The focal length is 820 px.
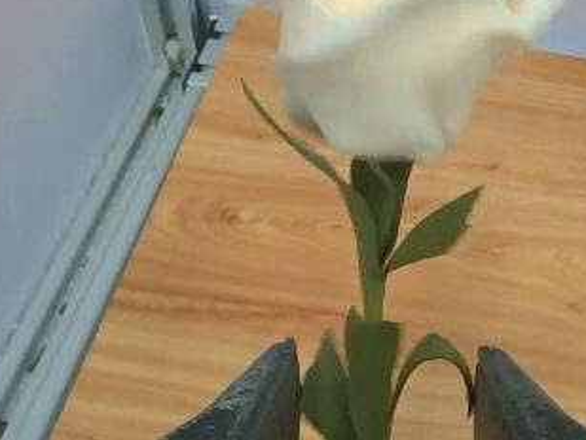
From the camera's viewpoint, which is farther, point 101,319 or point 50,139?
point 50,139

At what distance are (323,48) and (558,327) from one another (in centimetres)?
25.2

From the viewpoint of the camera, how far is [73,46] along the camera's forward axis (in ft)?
1.382

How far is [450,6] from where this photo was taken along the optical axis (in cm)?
12.6

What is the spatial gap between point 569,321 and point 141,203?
0.212m

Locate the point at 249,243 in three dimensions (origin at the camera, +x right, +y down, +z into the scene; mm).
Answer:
(-19, 11, 383)

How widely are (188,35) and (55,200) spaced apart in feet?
0.450

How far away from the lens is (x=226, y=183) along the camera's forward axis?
1.334 ft

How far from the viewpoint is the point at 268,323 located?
1.165ft

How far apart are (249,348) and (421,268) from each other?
0.279 ft

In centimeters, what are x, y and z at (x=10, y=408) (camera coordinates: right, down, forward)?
(-12.2, 8.3, 37.1)

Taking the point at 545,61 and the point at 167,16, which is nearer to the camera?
the point at 545,61

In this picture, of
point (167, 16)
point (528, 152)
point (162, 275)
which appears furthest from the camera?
point (167, 16)

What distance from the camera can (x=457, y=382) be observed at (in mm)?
330

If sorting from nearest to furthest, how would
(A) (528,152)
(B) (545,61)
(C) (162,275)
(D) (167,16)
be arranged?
(C) (162,275)
(A) (528,152)
(B) (545,61)
(D) (167,16)

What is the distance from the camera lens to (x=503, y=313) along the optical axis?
1.147 ft

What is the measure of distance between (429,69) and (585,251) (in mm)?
268

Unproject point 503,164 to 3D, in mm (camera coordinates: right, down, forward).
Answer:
(106, -28, 404)

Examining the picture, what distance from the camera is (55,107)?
1.358 ft

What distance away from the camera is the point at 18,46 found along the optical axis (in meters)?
0.377

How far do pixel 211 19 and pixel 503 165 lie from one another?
0.681ft

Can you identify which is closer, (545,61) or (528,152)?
(528,152)

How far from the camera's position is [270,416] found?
0.351ft
